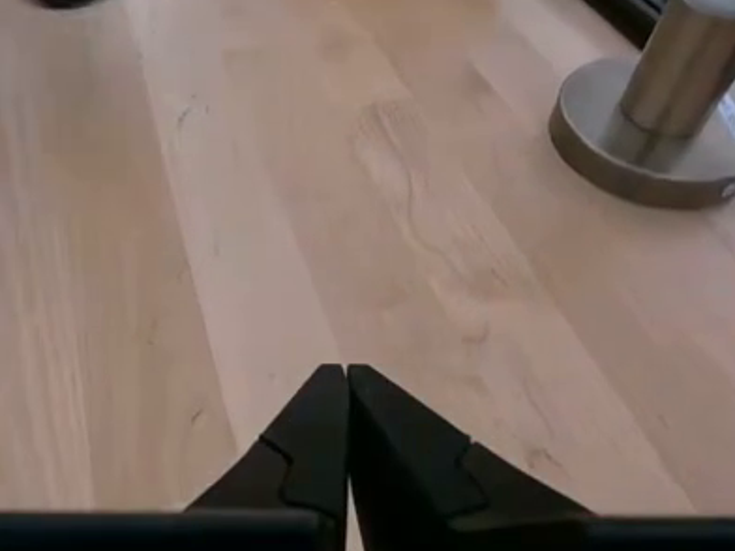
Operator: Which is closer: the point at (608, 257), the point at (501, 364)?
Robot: point at (501, 364)
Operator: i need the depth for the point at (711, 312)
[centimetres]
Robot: 27.1
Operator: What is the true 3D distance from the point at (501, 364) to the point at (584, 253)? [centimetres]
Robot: 7.6
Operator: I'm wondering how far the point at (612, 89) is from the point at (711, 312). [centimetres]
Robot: 12.7
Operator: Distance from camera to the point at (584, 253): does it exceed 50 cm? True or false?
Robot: false
